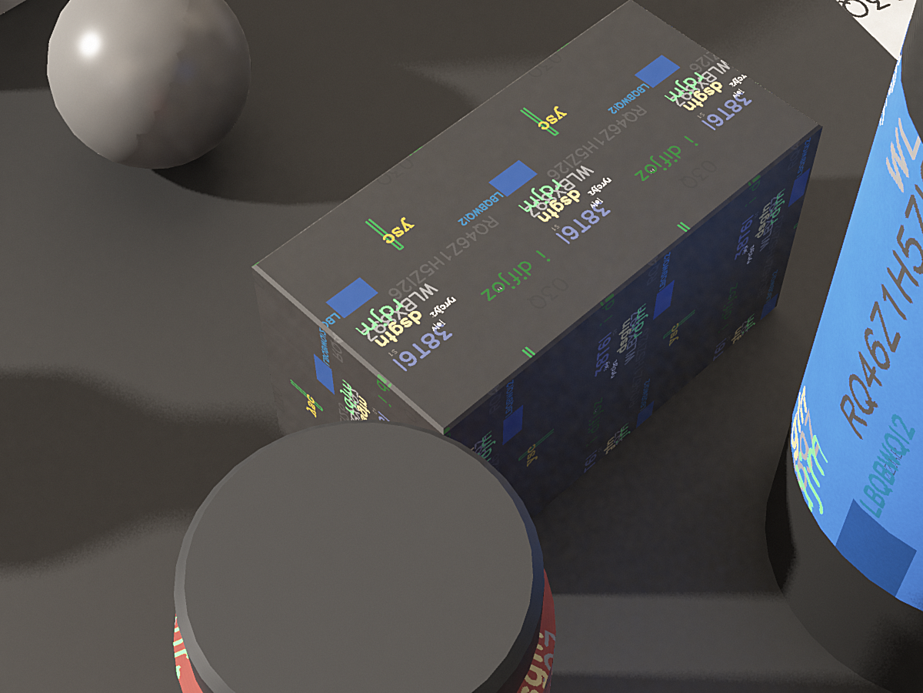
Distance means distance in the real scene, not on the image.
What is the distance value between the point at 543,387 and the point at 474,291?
26 millimetres

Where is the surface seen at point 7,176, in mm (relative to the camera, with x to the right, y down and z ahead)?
(-133, -50, 470)

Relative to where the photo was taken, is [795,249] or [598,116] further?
[795,249]

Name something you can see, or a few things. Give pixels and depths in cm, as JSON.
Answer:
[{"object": "box", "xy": [548, 257], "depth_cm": 35.9}]

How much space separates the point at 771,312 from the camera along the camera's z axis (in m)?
0.440

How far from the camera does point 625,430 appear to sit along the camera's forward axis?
41.2 cm

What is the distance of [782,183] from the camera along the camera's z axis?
0.387 meters

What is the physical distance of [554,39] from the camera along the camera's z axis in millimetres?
503

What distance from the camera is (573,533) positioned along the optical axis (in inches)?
15.74

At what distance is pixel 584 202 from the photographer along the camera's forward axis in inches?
14.50

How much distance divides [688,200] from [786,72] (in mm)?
143

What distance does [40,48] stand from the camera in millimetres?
501

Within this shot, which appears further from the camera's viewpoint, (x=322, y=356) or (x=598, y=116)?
(x=598, y=116)

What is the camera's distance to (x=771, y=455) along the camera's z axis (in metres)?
0.413

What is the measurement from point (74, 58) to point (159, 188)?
50 millimetres

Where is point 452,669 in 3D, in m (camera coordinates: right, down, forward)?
(-0.001, 0.051, 0.256)

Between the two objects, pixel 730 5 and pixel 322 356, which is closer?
pixel 322 356

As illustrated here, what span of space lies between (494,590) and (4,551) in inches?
7.02
